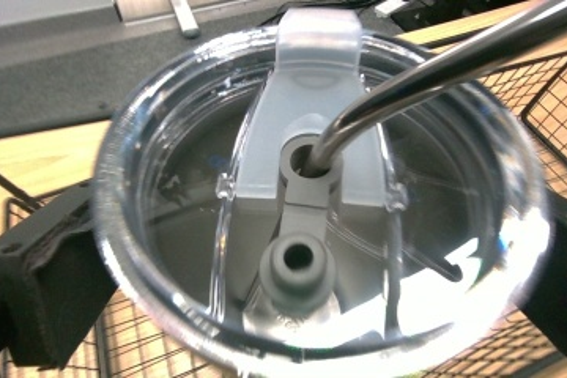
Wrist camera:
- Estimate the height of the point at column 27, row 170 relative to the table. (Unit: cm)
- 0 cm
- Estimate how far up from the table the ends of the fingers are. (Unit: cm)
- 12 cm
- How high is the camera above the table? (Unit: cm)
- 22 cm
